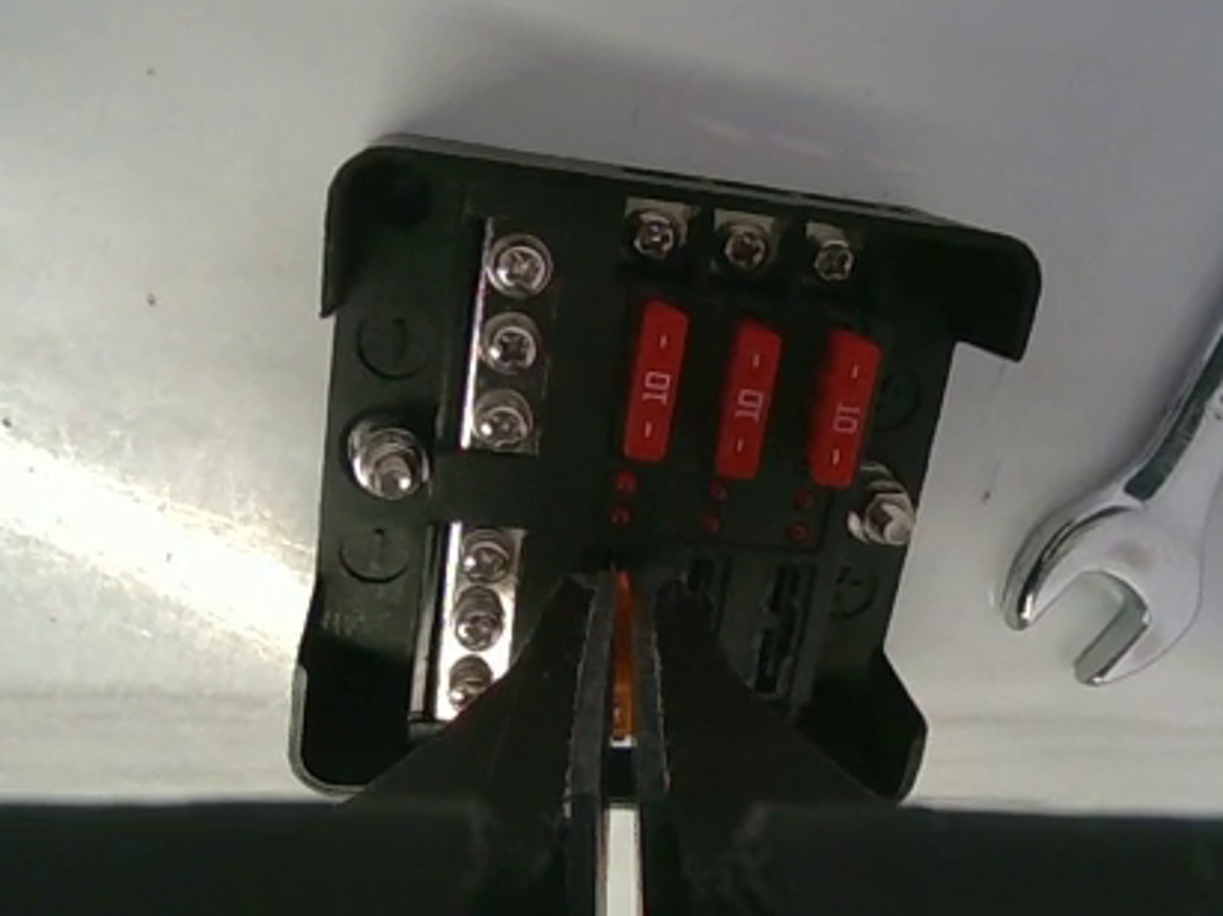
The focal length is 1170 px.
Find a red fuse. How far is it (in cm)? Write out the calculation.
Location: (852, 364)
Edges: (823, 486), (858, 338)
Apparent size = √((858 − 823)² + (486 − 338)²) = 152 px
Physical size ≈ 2.0 cm
Depth = focal length × physical size / apparent size = 1170 × 2.0 / 152 = 15.4 cm
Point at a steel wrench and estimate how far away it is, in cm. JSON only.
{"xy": [1135, 530], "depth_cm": 19.5}
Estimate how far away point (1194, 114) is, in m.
0.177
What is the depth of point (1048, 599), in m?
0.196
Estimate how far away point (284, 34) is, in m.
0.155
